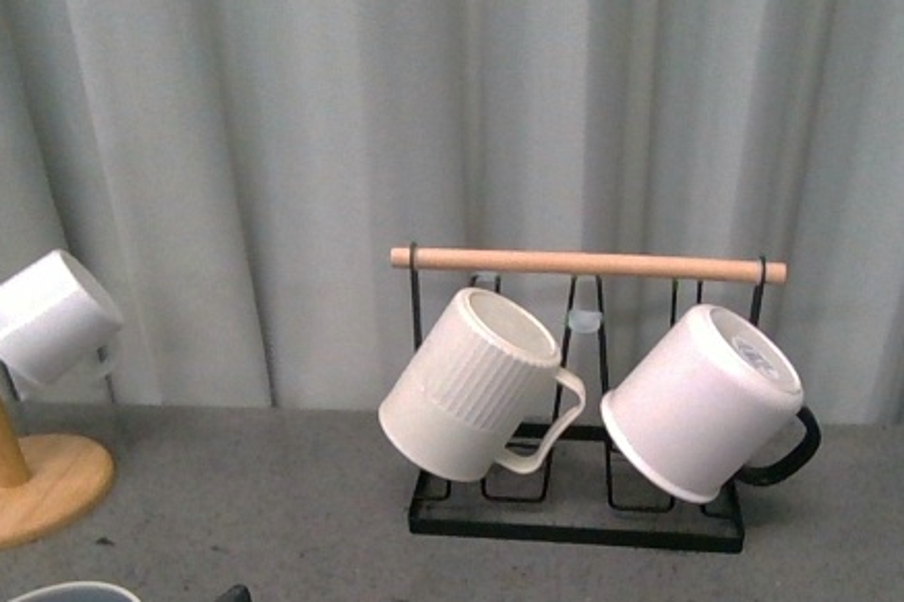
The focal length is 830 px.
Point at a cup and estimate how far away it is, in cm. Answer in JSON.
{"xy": [489, 360], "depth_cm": 47.1}
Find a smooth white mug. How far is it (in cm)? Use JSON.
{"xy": [50, 315], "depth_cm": 52.1}
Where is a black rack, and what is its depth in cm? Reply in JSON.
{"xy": [553, 505], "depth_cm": 57.9}
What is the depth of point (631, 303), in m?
0.568
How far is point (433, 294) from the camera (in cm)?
56.1
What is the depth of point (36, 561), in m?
0.533
